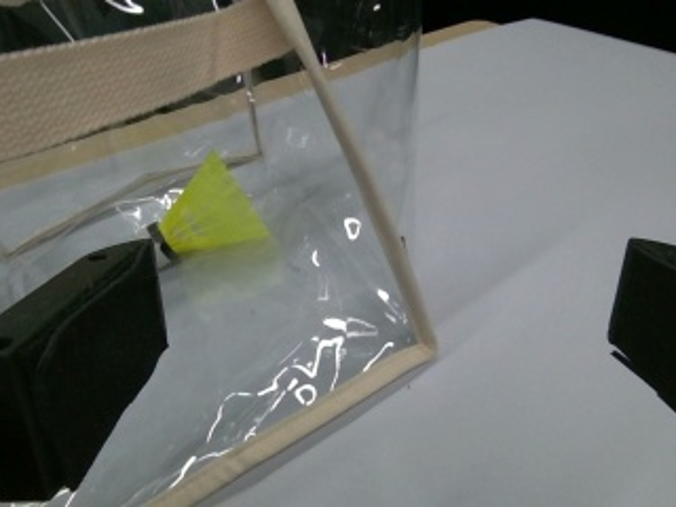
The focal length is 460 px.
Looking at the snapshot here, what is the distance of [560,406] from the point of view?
0.211 meters

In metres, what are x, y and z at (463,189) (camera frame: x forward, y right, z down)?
(0.343, 0.095, -0.049)

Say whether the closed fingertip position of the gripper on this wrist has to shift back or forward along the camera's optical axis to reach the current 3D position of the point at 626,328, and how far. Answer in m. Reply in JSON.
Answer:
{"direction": "back", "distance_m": 0.027}

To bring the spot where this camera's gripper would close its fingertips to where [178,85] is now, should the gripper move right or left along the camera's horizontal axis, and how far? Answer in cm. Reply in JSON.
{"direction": "left", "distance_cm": 7.2}

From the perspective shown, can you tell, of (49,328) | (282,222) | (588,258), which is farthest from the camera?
(282,222)

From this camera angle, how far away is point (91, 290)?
0.071 meters

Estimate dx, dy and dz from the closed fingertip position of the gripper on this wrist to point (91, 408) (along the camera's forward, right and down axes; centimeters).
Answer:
(-4.3, -5.0, 2.1)

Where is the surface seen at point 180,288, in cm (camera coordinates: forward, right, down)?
(28.1, -9.5, 2.1)

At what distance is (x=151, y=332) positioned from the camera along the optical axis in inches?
3.29

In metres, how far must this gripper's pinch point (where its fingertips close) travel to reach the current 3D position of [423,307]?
0.123

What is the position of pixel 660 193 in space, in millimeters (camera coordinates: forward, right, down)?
(328, 238, -45)

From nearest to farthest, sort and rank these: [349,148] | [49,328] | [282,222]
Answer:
[49,328] < [349,148] < [282,222]

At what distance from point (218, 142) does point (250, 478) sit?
0.300 m

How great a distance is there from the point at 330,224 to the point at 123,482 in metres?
0.191

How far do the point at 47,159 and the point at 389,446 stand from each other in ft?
1.278

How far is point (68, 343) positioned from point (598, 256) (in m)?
0.298

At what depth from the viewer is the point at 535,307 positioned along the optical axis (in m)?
0.255

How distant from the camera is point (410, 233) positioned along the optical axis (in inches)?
12.11

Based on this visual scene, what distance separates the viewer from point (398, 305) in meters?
0.262

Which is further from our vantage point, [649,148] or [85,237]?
[649,148]

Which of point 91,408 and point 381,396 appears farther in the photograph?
point 381,396

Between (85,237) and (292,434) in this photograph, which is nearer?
(292,434)

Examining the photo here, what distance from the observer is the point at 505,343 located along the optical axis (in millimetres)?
239

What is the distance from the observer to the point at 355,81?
495mm

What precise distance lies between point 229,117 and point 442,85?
8.73 inches

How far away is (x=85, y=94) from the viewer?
5.76 inches

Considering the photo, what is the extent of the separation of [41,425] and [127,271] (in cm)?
2.7
